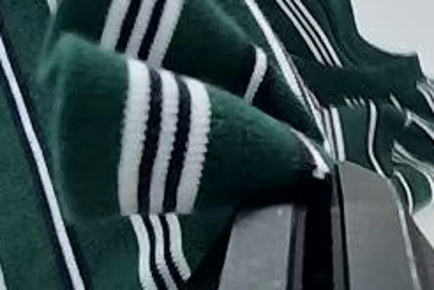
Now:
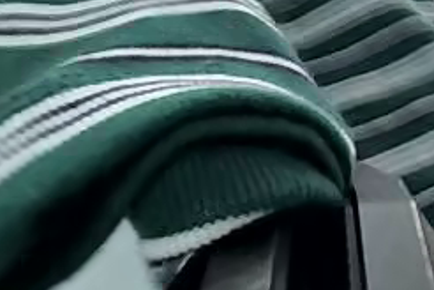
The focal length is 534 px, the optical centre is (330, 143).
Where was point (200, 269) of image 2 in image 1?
on the gripper
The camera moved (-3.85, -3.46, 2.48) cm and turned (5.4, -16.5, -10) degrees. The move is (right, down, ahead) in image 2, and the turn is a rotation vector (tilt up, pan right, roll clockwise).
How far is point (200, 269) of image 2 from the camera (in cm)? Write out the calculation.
Same point in image 1: it moves with the camera, so can't triangulate
Depth by eye ~ 6.5 cm
